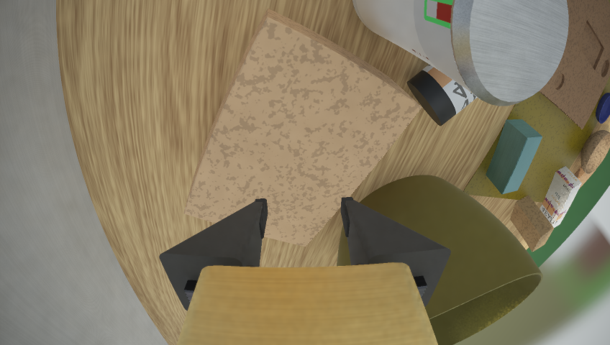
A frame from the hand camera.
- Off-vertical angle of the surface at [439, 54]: 0 deg
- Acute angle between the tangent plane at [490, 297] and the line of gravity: 5 deg
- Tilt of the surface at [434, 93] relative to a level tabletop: 43 deg
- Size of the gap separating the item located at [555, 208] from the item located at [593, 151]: 25 millimetres
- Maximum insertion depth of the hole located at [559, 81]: 4 millimetres
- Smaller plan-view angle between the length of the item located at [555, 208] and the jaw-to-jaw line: 73 deg
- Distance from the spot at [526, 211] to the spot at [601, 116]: 220 millimetres
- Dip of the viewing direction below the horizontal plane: 50 deg
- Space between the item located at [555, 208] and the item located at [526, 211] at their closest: 58 millimetres
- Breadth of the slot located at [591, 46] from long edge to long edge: 36 millimetres
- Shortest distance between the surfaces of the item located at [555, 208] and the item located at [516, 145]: 158 millimetres
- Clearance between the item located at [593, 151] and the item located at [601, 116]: 11 millimetres
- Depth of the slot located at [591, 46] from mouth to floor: 5 millimetres
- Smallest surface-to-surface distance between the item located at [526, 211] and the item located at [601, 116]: 181 millimetres
